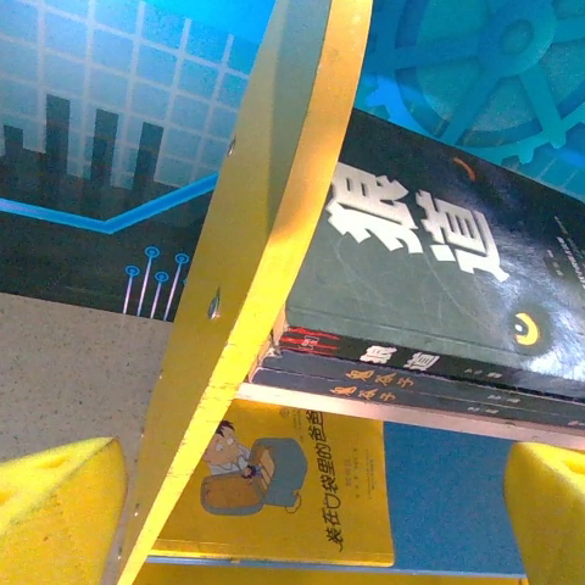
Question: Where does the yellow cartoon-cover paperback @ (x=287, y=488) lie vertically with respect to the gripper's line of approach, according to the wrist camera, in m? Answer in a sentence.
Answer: According to the wrist camera, the yellow cartoon-cover paperback @ (x=287, y=488) sits relative to the claw's center line at 0.271 meters down.

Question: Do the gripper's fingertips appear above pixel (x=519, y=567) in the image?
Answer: Yes.

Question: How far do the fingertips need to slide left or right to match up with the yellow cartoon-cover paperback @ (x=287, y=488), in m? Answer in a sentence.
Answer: To be in line with the yellow cartoon-cover paperback @ (x=287, y=488), the fingertips should slide 0.023 meters left.

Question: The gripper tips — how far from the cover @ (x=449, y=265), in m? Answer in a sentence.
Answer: The Euclidean distance from the gripper fingertips to the cover @ (x=449, y=265) is 0.132 meters.

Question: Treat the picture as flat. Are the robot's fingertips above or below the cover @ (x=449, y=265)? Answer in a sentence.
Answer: The robot's fingertips appear below the cover @ (x=449, y=265) in the picture.

